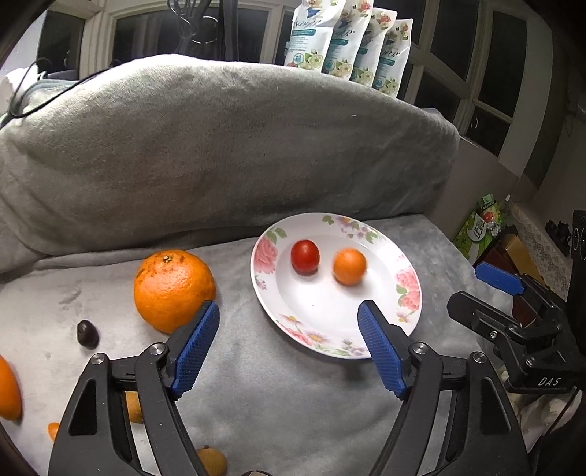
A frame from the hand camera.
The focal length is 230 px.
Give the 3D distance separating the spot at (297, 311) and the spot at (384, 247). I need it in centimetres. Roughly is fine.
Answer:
approximately 14cm
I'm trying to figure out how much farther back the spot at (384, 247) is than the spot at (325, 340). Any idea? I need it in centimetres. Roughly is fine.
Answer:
approximately 9cm
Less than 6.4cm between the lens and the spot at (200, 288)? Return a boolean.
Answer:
false
